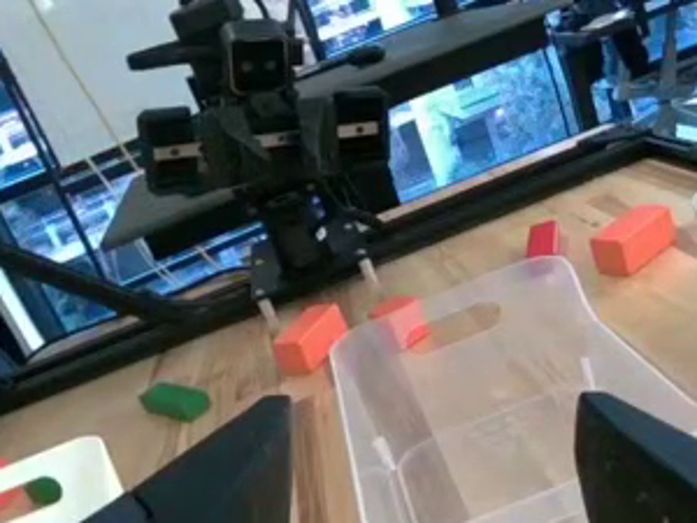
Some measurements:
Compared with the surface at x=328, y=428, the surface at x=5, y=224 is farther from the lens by three hundred three centimetres.
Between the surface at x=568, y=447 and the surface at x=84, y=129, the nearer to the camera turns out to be the surface at x=568, y=447.
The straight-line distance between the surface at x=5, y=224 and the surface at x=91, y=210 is forty centimetres.
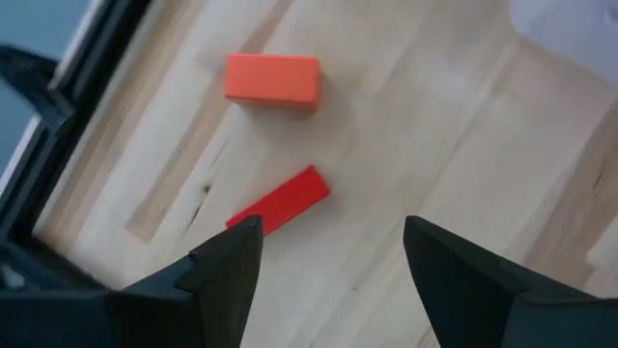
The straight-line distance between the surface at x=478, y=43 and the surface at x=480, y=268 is twenty centimetres.
